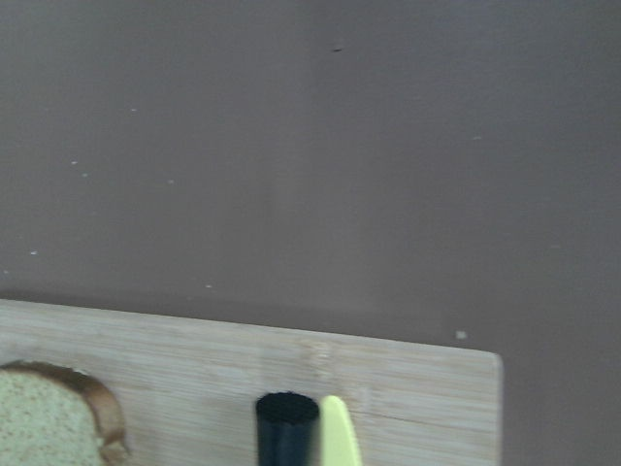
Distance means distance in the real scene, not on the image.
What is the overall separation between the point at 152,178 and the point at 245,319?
10.4 centimetres

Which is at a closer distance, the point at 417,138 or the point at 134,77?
the point at 417,138

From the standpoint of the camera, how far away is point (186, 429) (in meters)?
0.255

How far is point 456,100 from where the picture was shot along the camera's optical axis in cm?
22.4

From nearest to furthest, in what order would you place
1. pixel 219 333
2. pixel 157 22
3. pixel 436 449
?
1. pixel 436 449
2. pixel 219 333
3. pixel 157 22

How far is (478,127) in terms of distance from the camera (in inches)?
8.71

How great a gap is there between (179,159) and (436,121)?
0.488 ft

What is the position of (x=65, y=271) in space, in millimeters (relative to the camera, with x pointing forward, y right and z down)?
(297, -163, 26)

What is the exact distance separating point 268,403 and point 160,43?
215mm

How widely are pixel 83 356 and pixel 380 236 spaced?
0.639 ft

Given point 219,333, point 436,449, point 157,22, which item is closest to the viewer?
point 436,449

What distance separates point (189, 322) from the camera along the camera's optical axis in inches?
10.12

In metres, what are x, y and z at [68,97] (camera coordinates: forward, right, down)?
(0.290, -0.157, -0.087)

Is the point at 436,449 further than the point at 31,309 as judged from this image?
No

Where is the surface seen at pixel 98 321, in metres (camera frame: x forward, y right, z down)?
(0.271, -0.129, 0.054)

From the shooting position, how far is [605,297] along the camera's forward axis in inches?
8.22

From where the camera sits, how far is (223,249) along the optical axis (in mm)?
264

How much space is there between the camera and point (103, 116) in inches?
11.14

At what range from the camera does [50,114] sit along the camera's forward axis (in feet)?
0.967

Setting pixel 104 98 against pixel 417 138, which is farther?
pixel 104 98

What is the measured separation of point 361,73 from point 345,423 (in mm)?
179

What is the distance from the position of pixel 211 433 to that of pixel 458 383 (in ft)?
0.452

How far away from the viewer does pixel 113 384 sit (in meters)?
0.269
